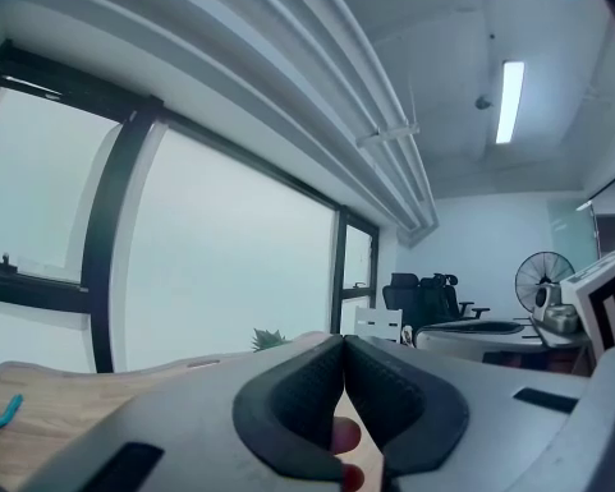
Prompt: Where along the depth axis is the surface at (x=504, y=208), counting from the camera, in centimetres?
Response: 206.5

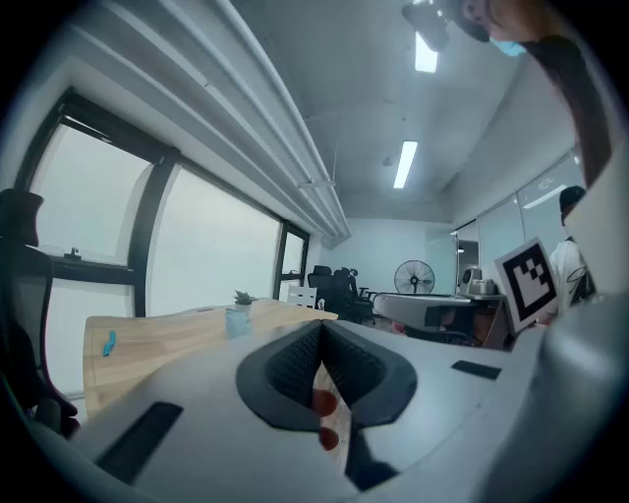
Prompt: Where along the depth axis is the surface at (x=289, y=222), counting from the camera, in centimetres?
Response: 228.8

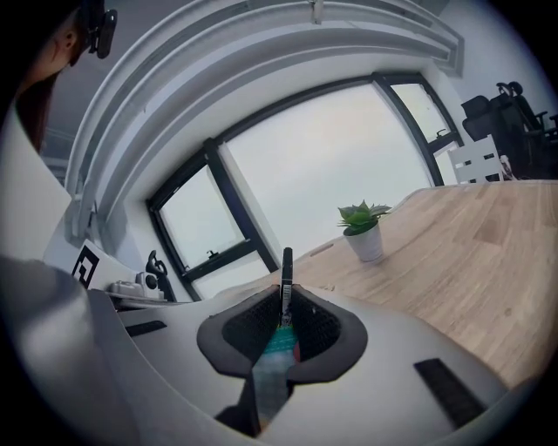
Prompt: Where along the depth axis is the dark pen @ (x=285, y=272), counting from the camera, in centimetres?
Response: 11.7

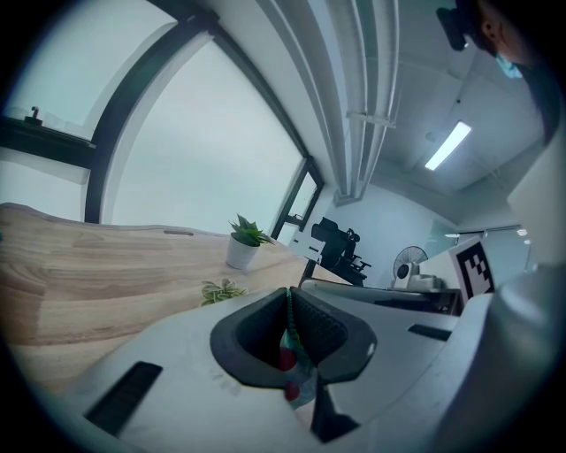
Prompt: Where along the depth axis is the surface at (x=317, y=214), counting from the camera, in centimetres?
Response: 243.4

